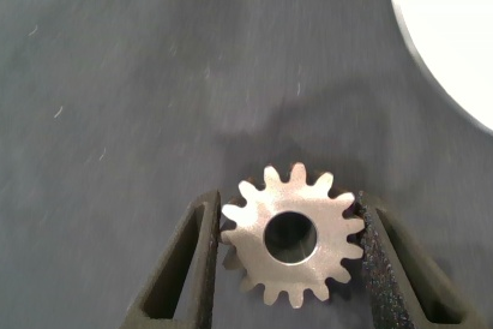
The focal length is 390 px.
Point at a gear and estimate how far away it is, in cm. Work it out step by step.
Position in the image: (282, 253)
Endpoints: (289, 299), (295, 163)
Size in the image = sqrt((295 - 289)**2 + (299 - 163)**2) = 136 px
True size ~ 4.1 cm
Depth = focal length * true size / size in the image = 390 * 4.1 / 136 = 11.8 cm
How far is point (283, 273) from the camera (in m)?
0.118
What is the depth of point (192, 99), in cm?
14.1
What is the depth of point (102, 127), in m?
0.145
